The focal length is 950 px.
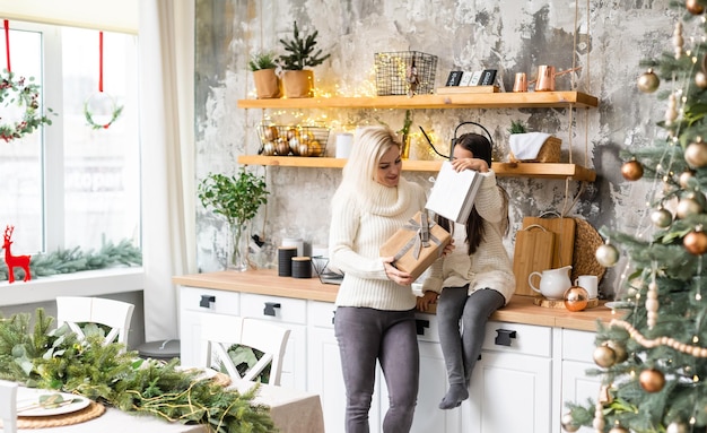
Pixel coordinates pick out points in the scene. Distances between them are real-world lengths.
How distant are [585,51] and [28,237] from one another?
10.2ft

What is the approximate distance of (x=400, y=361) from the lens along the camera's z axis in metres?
3.67

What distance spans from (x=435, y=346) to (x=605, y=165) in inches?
41.8

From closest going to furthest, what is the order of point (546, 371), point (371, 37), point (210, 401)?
point (210, 401) → point (546, 371) → point (371, 37)

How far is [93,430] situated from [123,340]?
1.13 meters

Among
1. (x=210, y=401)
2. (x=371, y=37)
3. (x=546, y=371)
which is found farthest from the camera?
(x=371, y=37)

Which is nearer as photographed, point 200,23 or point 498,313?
point 498,313

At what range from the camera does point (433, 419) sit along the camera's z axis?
153 inches

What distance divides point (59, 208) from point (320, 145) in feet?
5.25

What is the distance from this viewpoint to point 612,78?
4020mm

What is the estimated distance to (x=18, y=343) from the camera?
294cm

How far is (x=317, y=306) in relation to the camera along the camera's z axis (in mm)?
4219

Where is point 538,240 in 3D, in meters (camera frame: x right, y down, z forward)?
(0.79, 0.10, 4.09)

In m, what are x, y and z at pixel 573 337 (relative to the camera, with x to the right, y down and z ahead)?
(0.81, 0.45, 3.52)

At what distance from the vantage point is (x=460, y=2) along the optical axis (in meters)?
4.40

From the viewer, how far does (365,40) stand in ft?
15.5

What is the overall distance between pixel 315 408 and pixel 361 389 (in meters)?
0.94

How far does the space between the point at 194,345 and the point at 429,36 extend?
1.88 metres

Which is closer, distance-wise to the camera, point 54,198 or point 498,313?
point 498,313

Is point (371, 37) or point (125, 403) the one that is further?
point (371, 37)

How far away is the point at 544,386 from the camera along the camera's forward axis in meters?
3.59

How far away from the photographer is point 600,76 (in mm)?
4047

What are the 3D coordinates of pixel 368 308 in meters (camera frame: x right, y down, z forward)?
(0.06, 0.36, 3.71)
